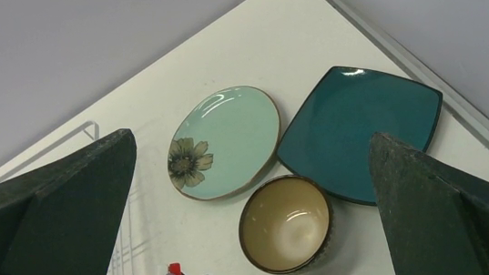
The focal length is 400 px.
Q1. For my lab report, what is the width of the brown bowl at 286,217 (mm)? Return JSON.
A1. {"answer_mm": 104}

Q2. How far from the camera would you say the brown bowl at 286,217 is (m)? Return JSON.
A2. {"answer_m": 0.484}

